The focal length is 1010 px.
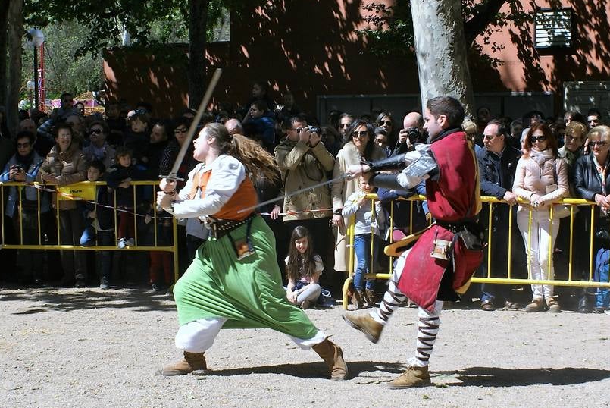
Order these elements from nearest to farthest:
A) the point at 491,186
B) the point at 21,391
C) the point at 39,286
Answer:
the point at 21,391, the point at 491,186, the point at 39,286

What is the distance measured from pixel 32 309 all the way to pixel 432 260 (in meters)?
4.83

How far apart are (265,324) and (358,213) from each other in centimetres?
320

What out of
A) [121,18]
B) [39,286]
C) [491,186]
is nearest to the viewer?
[491,186]

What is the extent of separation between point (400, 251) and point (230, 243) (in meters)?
1.24

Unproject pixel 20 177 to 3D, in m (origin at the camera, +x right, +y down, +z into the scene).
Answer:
(-3.17, -0.29, 11.24)

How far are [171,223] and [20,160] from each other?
2055 mm

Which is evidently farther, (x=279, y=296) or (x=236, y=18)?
(x=236, y=18)

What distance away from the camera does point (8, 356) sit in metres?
7.72

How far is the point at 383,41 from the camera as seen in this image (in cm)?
2193

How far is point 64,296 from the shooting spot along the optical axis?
34.7 ft

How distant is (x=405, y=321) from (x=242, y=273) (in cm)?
284

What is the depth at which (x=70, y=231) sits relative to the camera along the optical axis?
441 inches

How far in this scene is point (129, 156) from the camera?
1090 cm

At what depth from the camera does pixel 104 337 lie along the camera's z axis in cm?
845

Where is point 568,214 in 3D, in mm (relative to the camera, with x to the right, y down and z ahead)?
(2516, 98, 9589)

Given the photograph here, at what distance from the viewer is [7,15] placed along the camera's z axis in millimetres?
14128

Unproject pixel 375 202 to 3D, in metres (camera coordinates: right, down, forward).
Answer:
(0.69, -0.01, 9.83)

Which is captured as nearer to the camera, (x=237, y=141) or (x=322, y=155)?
(x=237, y=141)

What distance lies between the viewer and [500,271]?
32.3 feet

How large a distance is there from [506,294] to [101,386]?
478 centimetres

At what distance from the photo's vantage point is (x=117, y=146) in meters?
11.4
